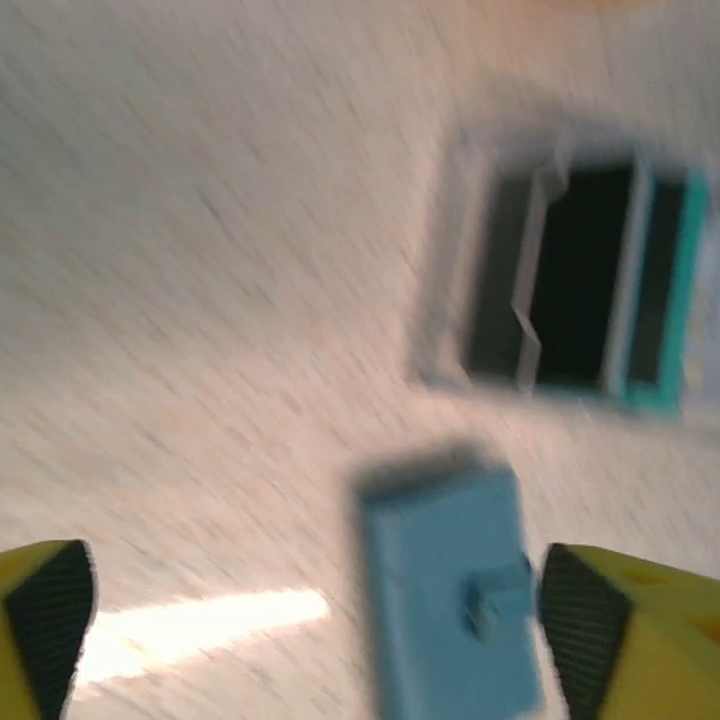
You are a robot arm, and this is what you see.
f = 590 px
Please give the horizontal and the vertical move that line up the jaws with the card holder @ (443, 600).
0.049 meters to the right, then 0.111 meters down
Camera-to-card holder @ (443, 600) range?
About 0.223 meters
